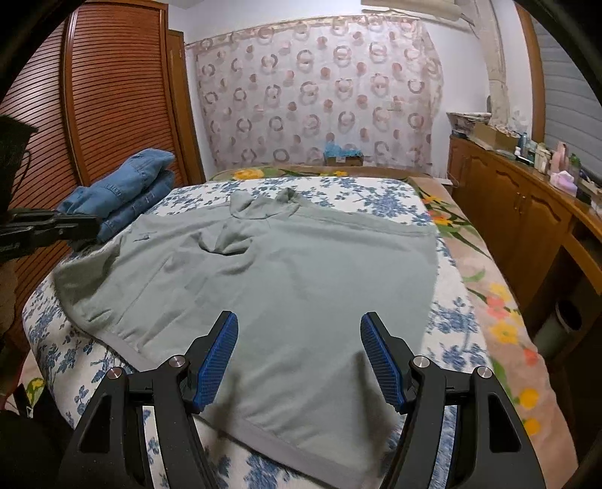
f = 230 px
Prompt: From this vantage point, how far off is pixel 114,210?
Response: ~36.1 centimeters

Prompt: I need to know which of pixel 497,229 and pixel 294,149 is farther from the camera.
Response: pixel 294,149

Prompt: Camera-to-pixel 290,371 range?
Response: ~13.2 centimeters

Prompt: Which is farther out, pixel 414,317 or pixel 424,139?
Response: pixel 424,139

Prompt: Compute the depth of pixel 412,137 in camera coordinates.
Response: ~178.3 centimeters

